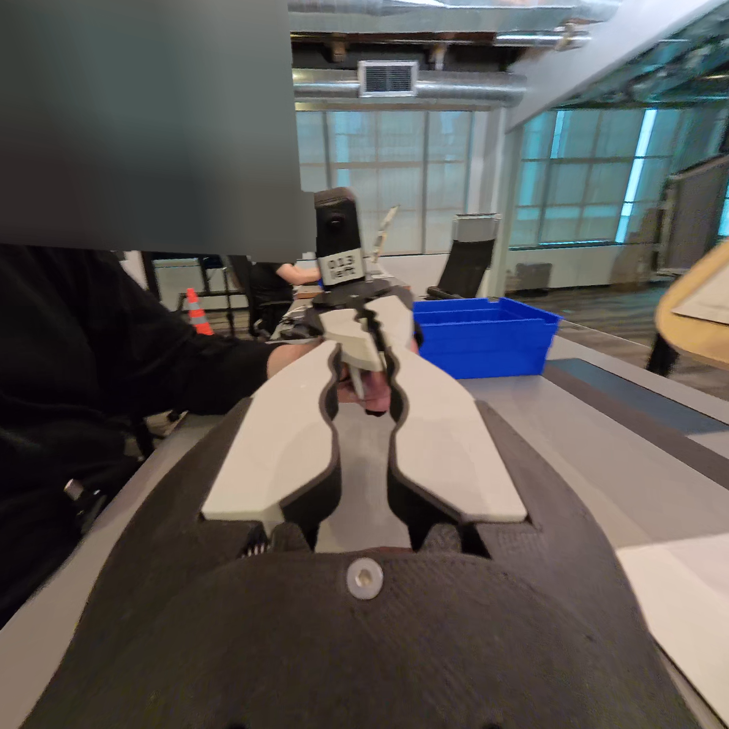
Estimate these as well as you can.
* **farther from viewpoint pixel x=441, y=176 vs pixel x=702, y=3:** pixel x=441, y=176
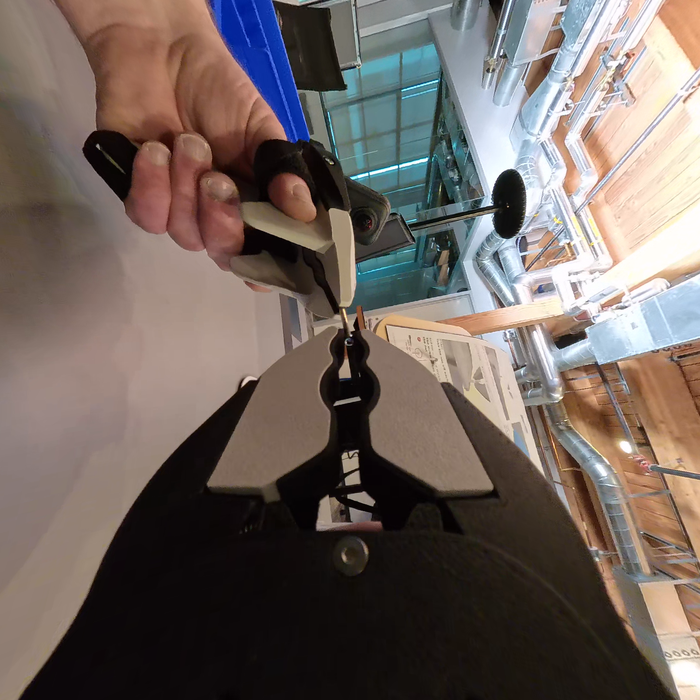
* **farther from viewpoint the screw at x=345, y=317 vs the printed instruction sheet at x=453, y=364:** the printed instruction sheet
